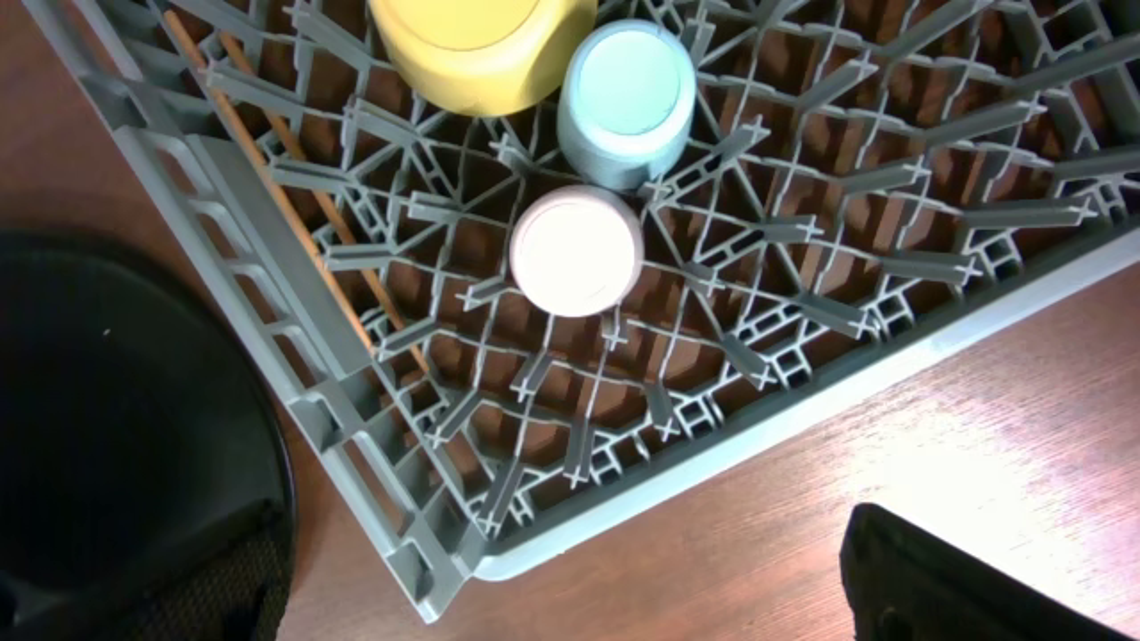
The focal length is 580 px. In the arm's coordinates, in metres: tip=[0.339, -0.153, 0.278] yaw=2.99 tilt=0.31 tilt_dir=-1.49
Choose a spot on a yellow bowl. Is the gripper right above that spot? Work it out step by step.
Yellow bowl: pixel (481, 52)
Where the gripper would land: (599, 321)
Gap right in the picture ≈ -0.055 m
Gap up in the picture ≈ 0.135 m
Picture right, in the arm's axes = (cos(yaw), sin(yaw)) = (cos(2.99), sin(2.99)) = (-0.989, 0.151)
Picture up, in the arm's axes = (-sin(yaw), cos(yaw)) = (-0.151, -0.989)
Move = gap right × picture right + gap up × picture up = -0.055 × (-0.989, 0.151) + 0.135 × (-0.151, -0.989) = (0.034, -0.142) m
Target = tip + move = (0.339, -0.153) + (0.034, -0.142) = (0.373, -0.295) m
Length of the move = √(0.034² + (-0.142)²) = 0.146 m
Lined up (within 0.02 m)? 0.146 ≥ 0.02, so no
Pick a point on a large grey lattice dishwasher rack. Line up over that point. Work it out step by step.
Large grey lattice dishwasher rack: pixel (722, 367)
Where the gripper would land: (599, 321)
Gap right in the picture ≈ 0.079 m
Gap up in the picture ≈ -0.030 m
Picture right, in the arm's axes = (cos(yaw), sin(yaw)) = (cos(2.99), sin(2.99)) = (-0.989, 0.151)
Picture up, in the arm's axes = (-sin(yaw), cos(yaw)) = (-0.151, -0.989)
Move = gap right × picture right + gap up × picture up = 0.079 × (-0.989, 0.151) + (-0.030) × (-0.151, -0.989) = (-0.074, 0.042) m
Target = tip + move = (0.339, -0.153) + (-0.074, 0.042) = (0.265, -0.111) m
Length of the move = √((-0.074)² + 0.042²) = 0.085 m
Lined up before the move (within 0.02 m)? 0.085 ≥ 0.02, so no
